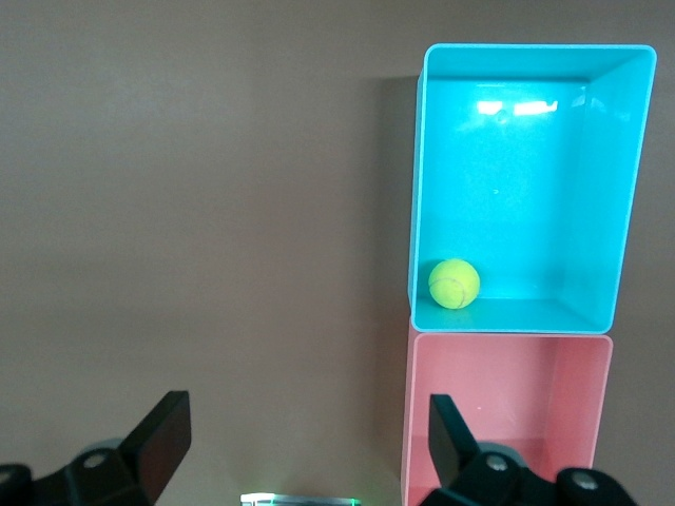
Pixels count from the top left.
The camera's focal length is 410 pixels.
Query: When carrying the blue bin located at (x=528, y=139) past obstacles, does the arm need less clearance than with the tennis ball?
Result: No
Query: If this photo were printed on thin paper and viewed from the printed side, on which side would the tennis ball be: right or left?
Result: Right
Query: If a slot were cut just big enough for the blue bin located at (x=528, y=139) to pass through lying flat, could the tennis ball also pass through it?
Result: Yes
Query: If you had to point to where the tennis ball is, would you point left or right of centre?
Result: Right
